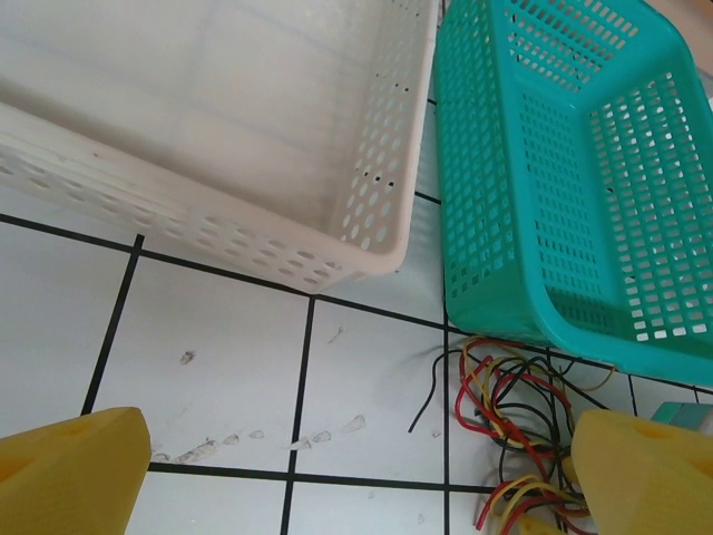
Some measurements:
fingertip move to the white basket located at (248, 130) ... Left 70 millimeters, up 27 millimeters, forward 221 millimeters
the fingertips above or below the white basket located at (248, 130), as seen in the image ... Below
